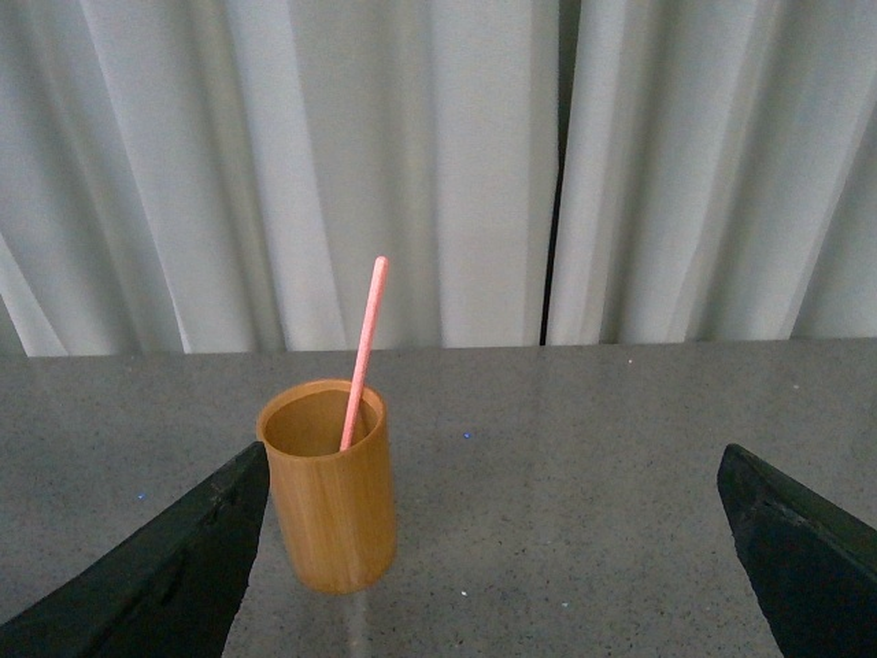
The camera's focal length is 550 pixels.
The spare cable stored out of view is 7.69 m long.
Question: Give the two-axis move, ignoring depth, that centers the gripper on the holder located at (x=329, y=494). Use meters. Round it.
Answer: left by 0.07 m, down by 0.17 m

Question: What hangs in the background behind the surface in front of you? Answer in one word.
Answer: Curtain

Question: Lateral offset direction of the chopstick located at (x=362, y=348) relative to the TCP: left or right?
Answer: left

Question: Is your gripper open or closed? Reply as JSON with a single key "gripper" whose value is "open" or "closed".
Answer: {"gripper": "open"}

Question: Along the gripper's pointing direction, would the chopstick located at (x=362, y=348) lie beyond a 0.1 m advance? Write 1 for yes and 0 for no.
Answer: 1

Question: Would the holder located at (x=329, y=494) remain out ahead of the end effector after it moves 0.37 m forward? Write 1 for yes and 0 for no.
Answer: 0

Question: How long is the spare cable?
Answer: 7.69 m

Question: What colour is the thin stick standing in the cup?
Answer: Pink

